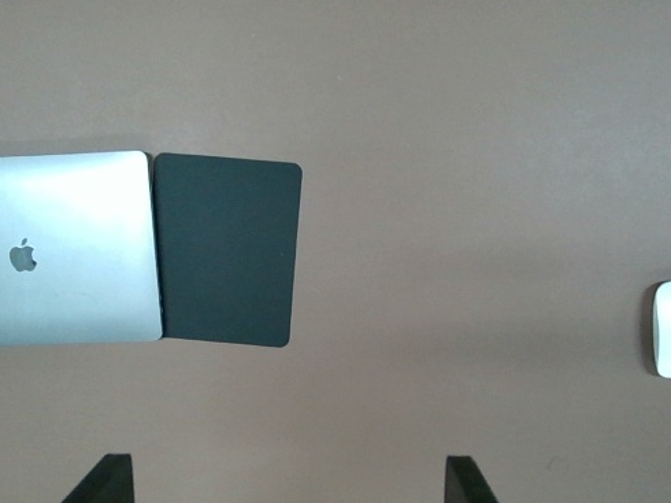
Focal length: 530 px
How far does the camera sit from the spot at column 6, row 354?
Approximately 60.6 centimetres.
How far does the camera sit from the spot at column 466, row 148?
Approximately 58.9 centimetres.
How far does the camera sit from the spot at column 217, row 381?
Approximately 61.2 centimetres.
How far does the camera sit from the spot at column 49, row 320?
Approximately 59.5 centimetres.
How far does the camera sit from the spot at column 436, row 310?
Approximately 60.6 centimetres.
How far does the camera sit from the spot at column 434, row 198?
Approximately 59.4 centimetres.
